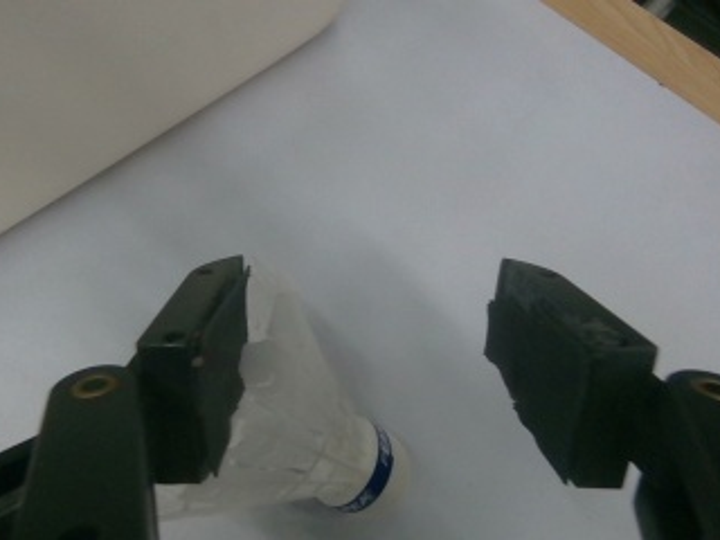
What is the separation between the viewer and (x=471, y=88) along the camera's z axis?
24.0 cm

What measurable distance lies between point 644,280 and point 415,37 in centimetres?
15.6

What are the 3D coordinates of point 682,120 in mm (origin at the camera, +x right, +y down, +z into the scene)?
(168, -79, 269)

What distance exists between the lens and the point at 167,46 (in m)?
0.144

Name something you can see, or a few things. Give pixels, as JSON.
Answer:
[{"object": "shuttlecock", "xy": [311, 435]}]

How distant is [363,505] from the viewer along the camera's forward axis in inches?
5.30

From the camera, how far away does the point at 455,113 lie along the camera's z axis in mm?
231

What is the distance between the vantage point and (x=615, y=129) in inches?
9.98

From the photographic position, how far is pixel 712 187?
9.91 inches

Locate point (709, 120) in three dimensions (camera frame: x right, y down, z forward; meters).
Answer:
(0.185, -0.080, 0.274)

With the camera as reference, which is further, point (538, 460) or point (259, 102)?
point (259, 102)

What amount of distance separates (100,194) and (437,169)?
0.136 m

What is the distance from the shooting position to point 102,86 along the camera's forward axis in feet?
0.438

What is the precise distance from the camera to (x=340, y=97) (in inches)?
8.56

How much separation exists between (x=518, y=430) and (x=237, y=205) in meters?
0.130

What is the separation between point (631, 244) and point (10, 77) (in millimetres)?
235

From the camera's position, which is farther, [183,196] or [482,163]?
[482,163]
